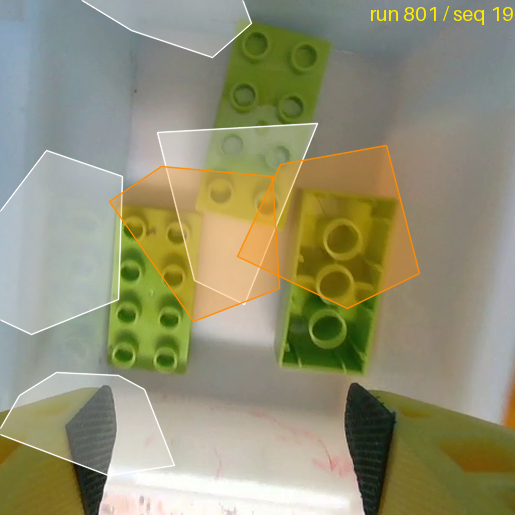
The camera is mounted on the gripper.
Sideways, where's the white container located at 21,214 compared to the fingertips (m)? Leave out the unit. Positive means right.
-0.045
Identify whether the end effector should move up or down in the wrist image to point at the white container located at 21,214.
up
